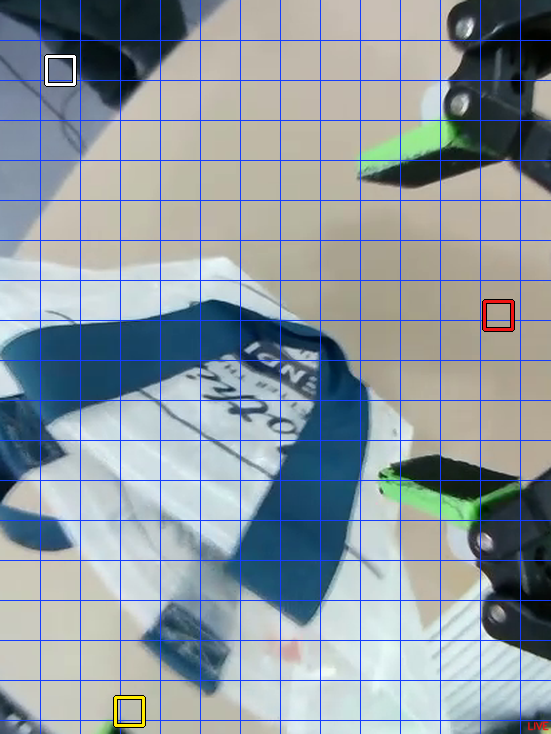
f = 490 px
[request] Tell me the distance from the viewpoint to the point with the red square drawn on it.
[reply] 42.0 cm
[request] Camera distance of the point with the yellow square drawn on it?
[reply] 47.1 cm
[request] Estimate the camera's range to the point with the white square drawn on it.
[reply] 137.8 cm
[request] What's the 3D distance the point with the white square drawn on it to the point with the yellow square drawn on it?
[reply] 182.7 cm
